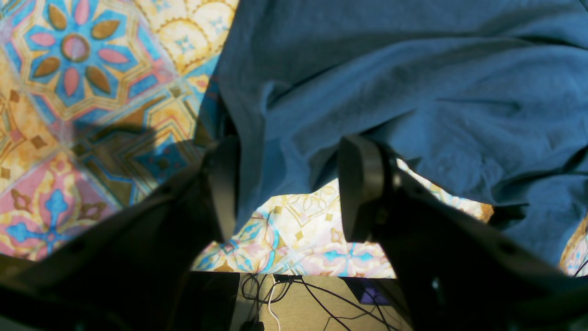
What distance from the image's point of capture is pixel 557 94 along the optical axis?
229 millimetres

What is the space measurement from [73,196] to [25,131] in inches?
2.05

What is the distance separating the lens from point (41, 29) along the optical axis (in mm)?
155

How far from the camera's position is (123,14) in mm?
163

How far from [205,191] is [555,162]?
315 millimetres

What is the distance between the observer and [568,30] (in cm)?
22.8

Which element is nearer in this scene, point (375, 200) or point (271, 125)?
point (375, 200)

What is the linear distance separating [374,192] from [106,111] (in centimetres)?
18.8

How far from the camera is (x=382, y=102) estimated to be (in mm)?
192

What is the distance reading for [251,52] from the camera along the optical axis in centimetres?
18.9

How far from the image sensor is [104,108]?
0.563ft

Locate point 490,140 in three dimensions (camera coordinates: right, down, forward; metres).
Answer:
(0.169, -0.023, 0.218)

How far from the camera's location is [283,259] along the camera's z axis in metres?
0.23

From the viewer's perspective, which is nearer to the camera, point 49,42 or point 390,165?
point 390,165

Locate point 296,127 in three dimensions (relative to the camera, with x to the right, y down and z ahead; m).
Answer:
(-0.002, -0.030, 0.184)

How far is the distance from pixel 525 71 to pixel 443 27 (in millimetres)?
79

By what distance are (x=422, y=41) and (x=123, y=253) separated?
0.749ft

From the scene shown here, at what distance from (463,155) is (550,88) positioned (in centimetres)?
10.3

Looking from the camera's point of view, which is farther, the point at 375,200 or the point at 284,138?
the point at 284,138

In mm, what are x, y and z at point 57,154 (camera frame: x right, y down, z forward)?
(-167, -9, 171)

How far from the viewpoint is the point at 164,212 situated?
71 millimetres
